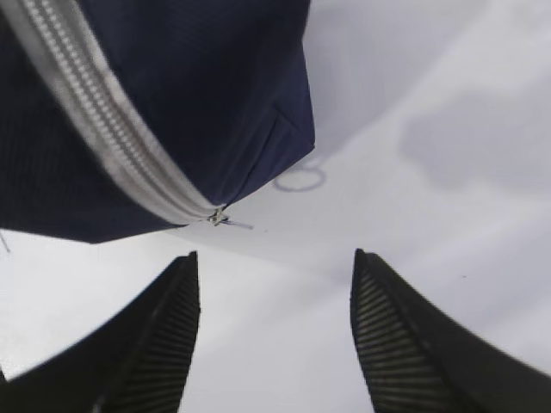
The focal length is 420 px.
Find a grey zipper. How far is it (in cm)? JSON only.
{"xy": [71, 64], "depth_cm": 9.3}
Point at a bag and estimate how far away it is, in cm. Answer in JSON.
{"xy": [150, 112], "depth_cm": 10.3}
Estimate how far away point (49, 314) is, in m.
0.28
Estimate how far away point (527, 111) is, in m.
0.31
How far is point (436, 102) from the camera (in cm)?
30.5
